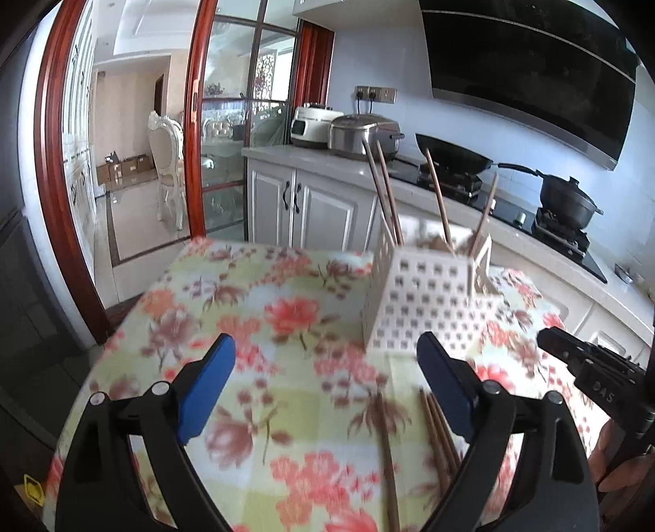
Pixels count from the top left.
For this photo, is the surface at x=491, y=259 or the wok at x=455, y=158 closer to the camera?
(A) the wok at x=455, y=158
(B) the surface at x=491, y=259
(B)
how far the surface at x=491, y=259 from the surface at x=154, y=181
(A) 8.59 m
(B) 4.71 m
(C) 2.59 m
(B)
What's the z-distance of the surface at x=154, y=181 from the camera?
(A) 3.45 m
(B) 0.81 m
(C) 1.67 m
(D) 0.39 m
(A)
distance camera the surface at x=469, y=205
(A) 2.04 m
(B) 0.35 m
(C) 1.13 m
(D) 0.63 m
(D)
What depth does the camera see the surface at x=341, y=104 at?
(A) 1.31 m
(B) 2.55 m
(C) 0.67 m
(A)
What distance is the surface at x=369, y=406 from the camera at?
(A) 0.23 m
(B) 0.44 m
(A)
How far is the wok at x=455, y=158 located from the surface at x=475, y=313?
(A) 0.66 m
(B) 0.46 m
(A)
